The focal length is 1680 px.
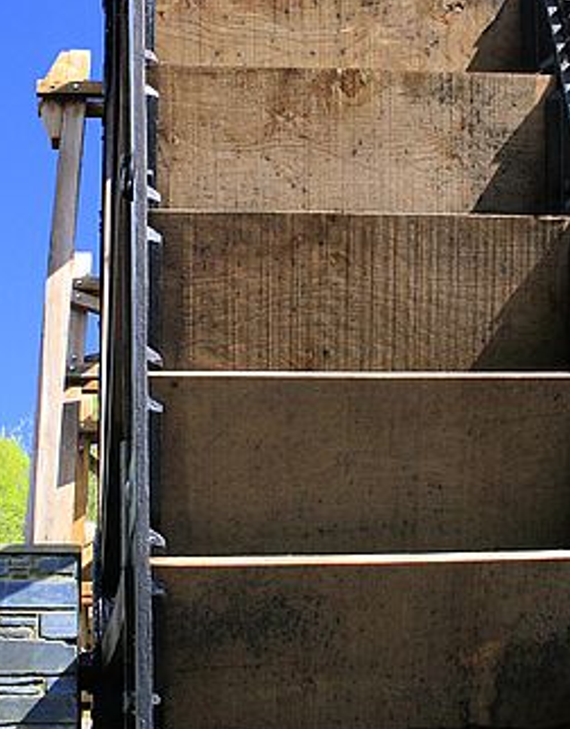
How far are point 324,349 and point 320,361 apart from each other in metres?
0.02

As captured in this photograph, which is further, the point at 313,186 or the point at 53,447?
the point at 53,447

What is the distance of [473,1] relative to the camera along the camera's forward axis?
12.4ft

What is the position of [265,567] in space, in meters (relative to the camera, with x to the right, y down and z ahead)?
(-0.03, 0.35, 2.90)

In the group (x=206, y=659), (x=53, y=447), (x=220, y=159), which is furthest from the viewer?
(x=53, y=447)

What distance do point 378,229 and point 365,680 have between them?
0.86m

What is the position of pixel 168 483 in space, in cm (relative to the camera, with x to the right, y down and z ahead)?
(-21, 22, 306)

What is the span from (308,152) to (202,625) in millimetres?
1063

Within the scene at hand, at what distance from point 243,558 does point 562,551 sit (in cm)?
58

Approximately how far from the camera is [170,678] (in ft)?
9.65

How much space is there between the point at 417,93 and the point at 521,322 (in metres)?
0.56

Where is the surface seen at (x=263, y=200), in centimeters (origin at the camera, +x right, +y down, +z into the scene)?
(-4, -34, 346)

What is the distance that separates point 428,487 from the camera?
10.1 feet

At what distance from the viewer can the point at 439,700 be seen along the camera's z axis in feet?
9.75

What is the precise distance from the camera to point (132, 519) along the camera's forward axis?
9.19ft

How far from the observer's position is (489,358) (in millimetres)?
3275

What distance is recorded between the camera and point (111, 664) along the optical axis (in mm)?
3204

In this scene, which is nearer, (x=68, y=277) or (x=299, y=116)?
(x=299, y=116)

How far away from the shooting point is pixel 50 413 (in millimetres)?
6275

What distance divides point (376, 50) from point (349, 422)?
1.07 meters

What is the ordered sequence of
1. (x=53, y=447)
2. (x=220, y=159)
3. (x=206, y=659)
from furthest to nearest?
(x=53, y=447) → (x=220, y=159) → (x=206, y=659)

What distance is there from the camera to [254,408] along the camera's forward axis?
3050 millimetres
